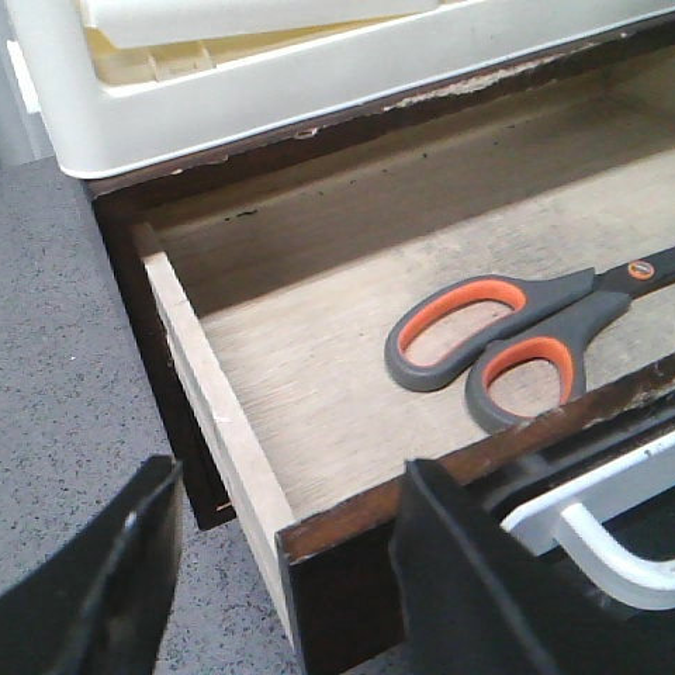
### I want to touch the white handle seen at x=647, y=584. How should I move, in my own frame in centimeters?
right: 8.9 cm / down: 5.2 cm / forward: 3.9 cm

